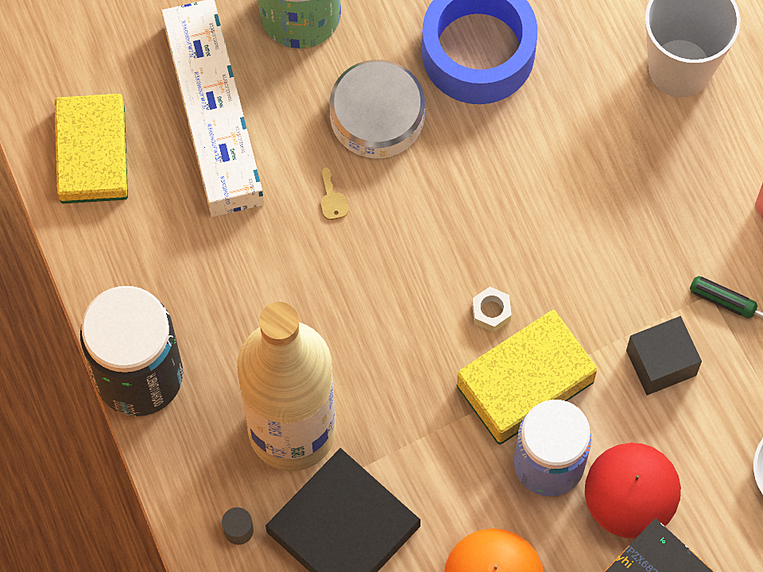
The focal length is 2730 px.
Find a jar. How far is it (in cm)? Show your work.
Pixel: (552, 448)
Edges: (516, 442), (588, 454)
Span in pixels = √((588 - 516)² + (454 - 442)²) = 73 px
Real span ≈ 6.1 cm
Distance from the camera = focal length × real span / span in pixels = 2730 × 6.1 / 73 = 228.1 cm
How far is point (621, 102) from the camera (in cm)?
245.9
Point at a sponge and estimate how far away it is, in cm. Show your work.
Pixel: (91, 148)
Edges: (88, 95), (92, 201)
Span in pixels = √((92 - 88)² + (201 - 95)²) = 106 px
Real span ≈ 9.6 cm
Distance from the camera = focal length × real span / span in pixels = 2730 × 9.6 / 106 = 247.2 cm
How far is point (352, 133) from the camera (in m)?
2.41
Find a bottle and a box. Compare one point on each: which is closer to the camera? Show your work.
Bottle: at (287, 390), depth ≈ 215.4 cm
Box: at (212, 108), depth ≈ 241.7 cm
Comparison: 215.4 < 241.7
Answer: bottle
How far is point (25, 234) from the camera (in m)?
3.36
